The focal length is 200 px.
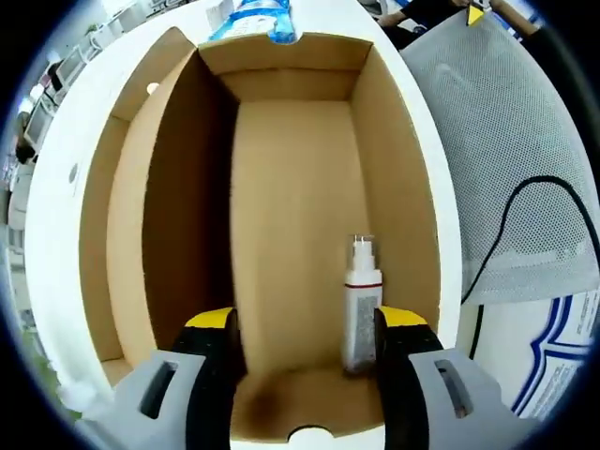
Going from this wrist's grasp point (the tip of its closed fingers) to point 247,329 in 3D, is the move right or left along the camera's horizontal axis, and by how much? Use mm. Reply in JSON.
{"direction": "left", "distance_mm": 50}

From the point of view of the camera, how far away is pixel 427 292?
9.6cm

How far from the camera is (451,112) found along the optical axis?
0.208 m

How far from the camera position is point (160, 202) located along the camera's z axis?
0.091 metres

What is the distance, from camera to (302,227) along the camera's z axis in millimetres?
171

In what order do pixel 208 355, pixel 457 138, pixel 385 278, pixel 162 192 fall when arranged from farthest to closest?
pixel 457 138 → pixel 385 278 → pixel 162 192 → pixel 208 355

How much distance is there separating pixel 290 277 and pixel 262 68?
0.626 feet

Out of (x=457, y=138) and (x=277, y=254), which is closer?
(x=277, y=254)

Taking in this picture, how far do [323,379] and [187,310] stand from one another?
0.425 feet

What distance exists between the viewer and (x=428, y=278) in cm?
9.5

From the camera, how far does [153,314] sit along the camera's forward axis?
0.071m

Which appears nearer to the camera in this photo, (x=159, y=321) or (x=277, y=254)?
(x=159, y=321)

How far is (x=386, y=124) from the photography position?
0.128 m

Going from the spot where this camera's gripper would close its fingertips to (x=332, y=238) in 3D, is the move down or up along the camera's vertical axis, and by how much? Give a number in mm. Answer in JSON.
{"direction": "up", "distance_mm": 37}

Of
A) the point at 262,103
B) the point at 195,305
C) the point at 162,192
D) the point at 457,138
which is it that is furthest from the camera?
the point at 457,138

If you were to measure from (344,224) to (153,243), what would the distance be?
0.149 metres

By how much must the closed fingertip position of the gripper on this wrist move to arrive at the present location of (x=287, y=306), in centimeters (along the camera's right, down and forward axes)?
(-1.4, 2.1, 3.6)

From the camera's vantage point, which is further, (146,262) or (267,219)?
(267,219)

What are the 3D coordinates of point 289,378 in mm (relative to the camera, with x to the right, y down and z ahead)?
(-16, 143, 142)

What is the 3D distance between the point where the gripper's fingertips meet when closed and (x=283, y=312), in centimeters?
4.8

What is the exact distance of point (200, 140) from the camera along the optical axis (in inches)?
5.27

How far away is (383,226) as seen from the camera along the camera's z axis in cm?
15.1

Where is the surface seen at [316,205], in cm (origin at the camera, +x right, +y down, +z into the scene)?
(0.8, -1.6, 17.5)

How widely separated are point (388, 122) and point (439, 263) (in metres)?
0.104

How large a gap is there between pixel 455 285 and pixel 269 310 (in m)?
0.213

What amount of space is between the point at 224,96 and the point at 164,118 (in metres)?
0.100

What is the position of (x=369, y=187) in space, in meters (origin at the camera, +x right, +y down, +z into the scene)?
(0.058, -0.033, 0.174)
